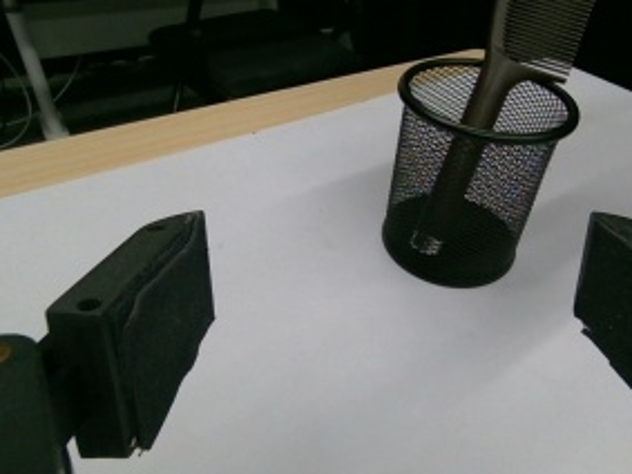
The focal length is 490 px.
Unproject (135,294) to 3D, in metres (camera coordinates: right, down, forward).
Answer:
(-0.027, 0.009, 0.076)

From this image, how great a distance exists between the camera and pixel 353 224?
30.9cm

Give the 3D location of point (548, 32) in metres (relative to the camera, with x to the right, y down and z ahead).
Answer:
(0.124, -0.109, 0.247)

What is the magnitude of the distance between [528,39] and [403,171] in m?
0.098

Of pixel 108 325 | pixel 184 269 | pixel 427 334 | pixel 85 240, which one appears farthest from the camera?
pixel 85 240

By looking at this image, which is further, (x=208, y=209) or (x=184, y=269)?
(x=208, y=209)

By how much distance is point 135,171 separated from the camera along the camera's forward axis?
0.349 m

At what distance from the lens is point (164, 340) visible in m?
0.083

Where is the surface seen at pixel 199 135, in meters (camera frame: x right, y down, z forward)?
(-0.098, -0.087, 0.427)

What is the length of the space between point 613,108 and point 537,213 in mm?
225

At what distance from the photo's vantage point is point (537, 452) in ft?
0.647

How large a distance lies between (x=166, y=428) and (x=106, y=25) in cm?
153.0

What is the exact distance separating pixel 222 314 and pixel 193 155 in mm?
156

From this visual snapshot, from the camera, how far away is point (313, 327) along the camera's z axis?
0.247 m

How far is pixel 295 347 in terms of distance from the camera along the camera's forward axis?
23.7cm

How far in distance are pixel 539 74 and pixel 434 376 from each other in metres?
0.168

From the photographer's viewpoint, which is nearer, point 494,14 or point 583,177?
point 494,14

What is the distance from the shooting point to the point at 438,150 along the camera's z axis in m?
0.225

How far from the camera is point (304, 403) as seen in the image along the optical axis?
215mm

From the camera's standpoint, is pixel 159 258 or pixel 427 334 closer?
pixel 159 258

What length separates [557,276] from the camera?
277 millimetres

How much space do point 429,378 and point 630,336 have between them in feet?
0.490

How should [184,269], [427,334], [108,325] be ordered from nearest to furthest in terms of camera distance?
[108,325] → [184,269] → [427,334]
